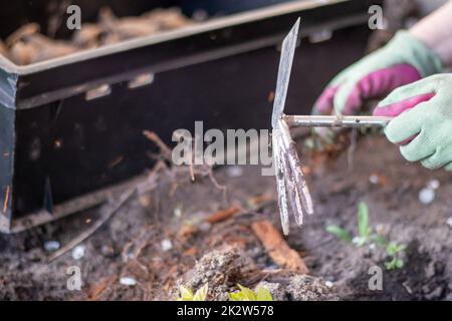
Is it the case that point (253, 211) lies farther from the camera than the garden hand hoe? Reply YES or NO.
YES
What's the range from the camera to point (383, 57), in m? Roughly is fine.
Roughly 1.3 m
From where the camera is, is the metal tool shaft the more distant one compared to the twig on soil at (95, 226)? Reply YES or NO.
NO
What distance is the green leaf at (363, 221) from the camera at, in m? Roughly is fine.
Roughly 1.3 m
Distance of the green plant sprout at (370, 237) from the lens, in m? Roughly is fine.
Roughly 1.3 m
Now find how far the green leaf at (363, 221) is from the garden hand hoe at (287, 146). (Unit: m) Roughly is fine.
Roughly 0.3 m
